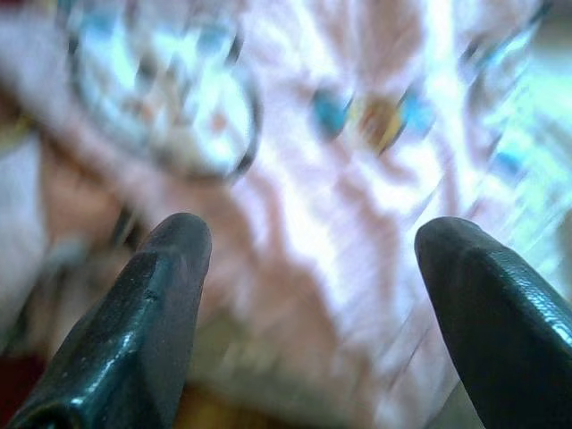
Say how much deeper point 544,127 sits than point 88,198. Answer in millimetres. Just the number. -> 151
does the camera sit more than 94 mm from point 512,325 -> No
How far is it from point 512,325 over to point 323,342 in millimetres? Just the number. -> 265
Who is nearer to the camera, point 22,65 or point 415,132? -> point 22,65
Point 352,122 vs point 323,342: is the first one farther from the camera? -> Yes
